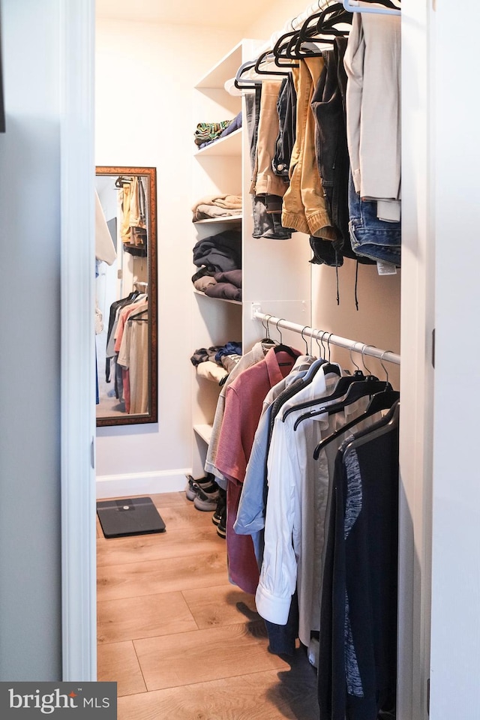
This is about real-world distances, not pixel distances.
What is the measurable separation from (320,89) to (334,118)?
126 millimetres

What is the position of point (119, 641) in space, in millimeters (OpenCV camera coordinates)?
(-423, 989, 2484)

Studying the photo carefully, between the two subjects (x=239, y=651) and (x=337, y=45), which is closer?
(x=337, y=45)

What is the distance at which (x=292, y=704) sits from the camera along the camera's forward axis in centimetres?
213

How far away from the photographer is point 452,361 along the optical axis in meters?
1.59

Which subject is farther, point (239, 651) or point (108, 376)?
point (108, 376)

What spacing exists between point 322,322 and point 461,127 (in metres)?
1.53

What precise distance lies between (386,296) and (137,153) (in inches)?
77.3

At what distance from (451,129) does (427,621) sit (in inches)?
46.3

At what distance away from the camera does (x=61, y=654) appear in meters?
1.54

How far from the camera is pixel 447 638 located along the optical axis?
1.61m

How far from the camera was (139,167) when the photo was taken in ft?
12.7

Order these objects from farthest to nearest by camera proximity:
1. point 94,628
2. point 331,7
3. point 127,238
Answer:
point 127,238 → point 331,7 → point 94,628

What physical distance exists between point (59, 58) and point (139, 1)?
2.39 meters

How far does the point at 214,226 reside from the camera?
399 centimetres

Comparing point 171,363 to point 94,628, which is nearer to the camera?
point 94,628

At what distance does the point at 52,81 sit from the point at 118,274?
254cm

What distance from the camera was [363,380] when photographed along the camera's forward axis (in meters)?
2.17

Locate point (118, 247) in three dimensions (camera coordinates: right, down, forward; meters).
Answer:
(-0.67, -0.62, 3.94)

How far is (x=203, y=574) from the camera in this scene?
9.96 ft

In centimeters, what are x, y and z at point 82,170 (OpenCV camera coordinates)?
(-32, -38, 143)

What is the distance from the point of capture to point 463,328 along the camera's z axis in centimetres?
158

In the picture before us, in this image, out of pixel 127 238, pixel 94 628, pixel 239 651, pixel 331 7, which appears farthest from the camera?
pixel 127 238
